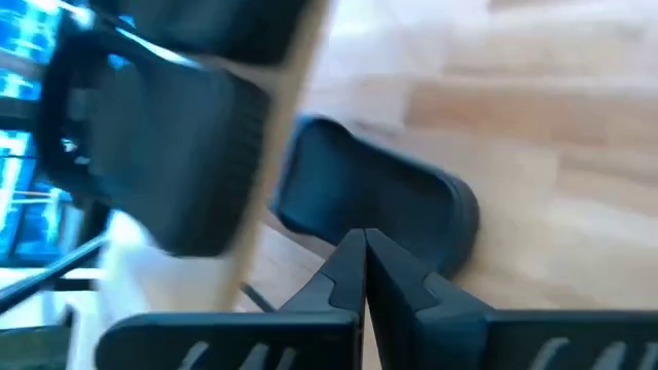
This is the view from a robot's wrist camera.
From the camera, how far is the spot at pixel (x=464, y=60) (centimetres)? 24.9
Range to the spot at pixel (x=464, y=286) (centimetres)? 21.7
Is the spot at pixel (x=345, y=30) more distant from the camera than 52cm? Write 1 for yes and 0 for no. 0
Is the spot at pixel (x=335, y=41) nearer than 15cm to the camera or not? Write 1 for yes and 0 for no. 0
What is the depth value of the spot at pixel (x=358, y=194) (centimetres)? 26.4
